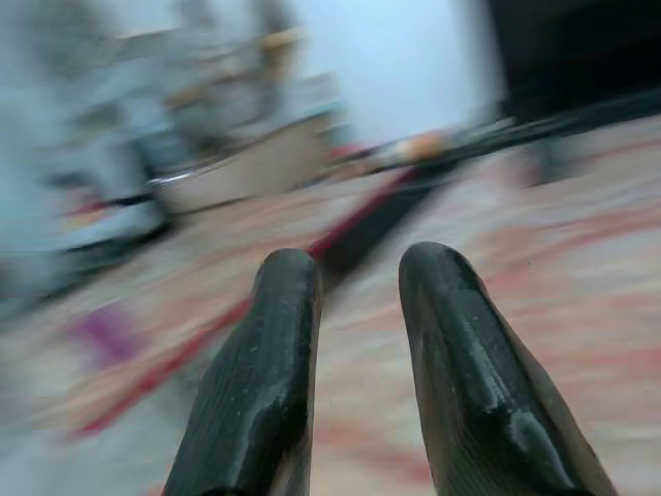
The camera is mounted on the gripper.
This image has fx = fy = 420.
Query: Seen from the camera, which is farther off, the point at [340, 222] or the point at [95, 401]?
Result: the point at [340, 222]
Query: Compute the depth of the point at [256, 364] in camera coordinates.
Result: about 6.0 centimetres
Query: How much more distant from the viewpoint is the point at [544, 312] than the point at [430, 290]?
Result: about 27.5 centimetres
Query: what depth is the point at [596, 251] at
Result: about 41.3 centimetres
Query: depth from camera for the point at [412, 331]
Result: about 9.0 centimetres
